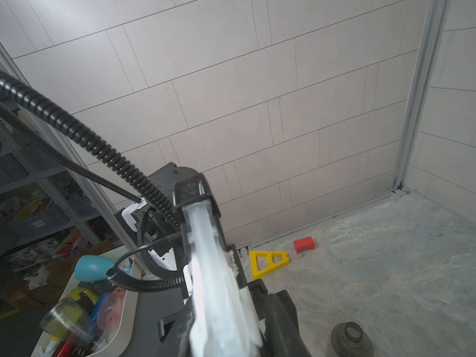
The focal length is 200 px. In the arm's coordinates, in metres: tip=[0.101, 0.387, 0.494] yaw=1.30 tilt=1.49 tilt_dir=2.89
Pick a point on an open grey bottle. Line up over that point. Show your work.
Open grey bottle: at (350, 340)
Spot straight below the gripper: (232, 304)
Offset right in the picture ≈ 0.120 m
Offset up in the picture ≈ 0.117 m, ignoring height (the point only appears below the landing spot because of the viewpoint)
Picture right, in the arm's axes = (cos(yaw), sin(yaw)) = (cos(1.30), sin(1.30)) = (0.267, 0.964)
Picture up, in the arm's axes = (-sin(yaw), cos(yaw)) = (-0.964, 0.267)
Move = offset right * picture right + offset up * picture up = 0.120 * (0.267, 0.964) + 0.117 * (-0.964, 0.267) = (-0.081, 0.147) m
Goal = tip + move = (0.101, 0.387) + (-0.081, 0.147) = (0.020, 0.534) m
Length of the move = sqrt((-0.081)^2 + 0.147^2) = 0.168 m
Lined up before moving (within 0.02 m)? 0.168 >= 0.02, so no
